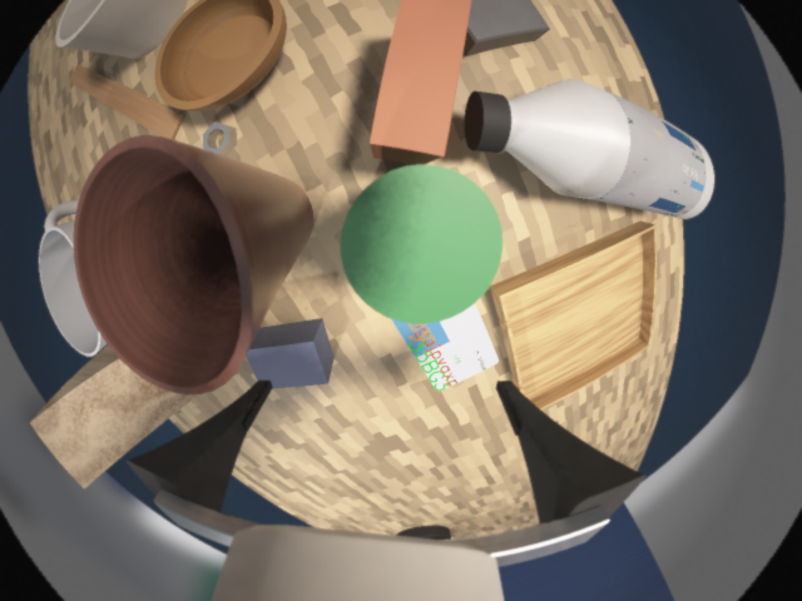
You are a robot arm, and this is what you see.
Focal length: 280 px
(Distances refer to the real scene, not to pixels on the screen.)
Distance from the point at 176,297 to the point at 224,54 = 14.8 cm
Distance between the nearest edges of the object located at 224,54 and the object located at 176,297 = 4.3 cm
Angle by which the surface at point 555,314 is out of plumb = 90°
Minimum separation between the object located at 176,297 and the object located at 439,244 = 1.9 cm
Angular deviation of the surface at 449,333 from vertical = 90°
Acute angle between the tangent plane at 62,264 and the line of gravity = 2°
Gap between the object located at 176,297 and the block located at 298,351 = 4.0 cm
